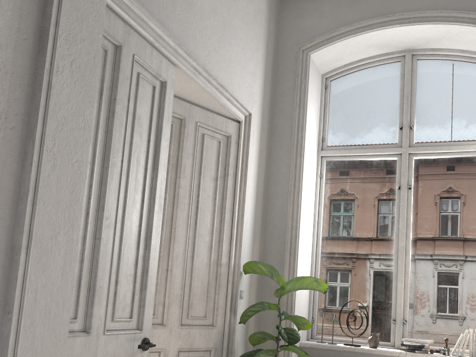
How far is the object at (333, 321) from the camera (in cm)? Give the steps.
Edges: (333, 312), (331, 343)
True size ≈ 29.5 cm
Size in the image = √((333 − 331)² + (343 − 312)²) = 31 px
Focal length ≈ 530 px
Distance = focal length × true size ÷ size in the image = 530 × 29.5 ÷ 31 = 504.4 cm
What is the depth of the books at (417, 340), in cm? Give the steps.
Edges: (401, 340), (434, 341)
True size ≈ 29.3 cm
Size in the image = √((434 − 401)² + (341 − 340)²) = 33 px
Distance = focal length × true size ÷ size in the image = 530 × 29.3 ÷ 33 = 470.6 cm
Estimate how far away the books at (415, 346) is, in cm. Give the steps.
Edges: (400, 345), (429, 347)
True size ≈ 26.2 cm
Size in the image = √((429 − 400)² + (347 − 345)²) = 29 px
Distance = focal length × true size ÷ size in the image = 530 × 26.2 ÷ 29 = 478.8 cm
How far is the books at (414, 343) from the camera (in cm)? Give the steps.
Edges: (401, 342), (428, 345)
True size ≈ 24.4 cm
Size in the image = √((428 − 401)² + (345 − 342)²) = 27 px
Distance = focal length × true size ÷ size in the image = 530 × 24.4 ÷ 27 = 479.0 cm
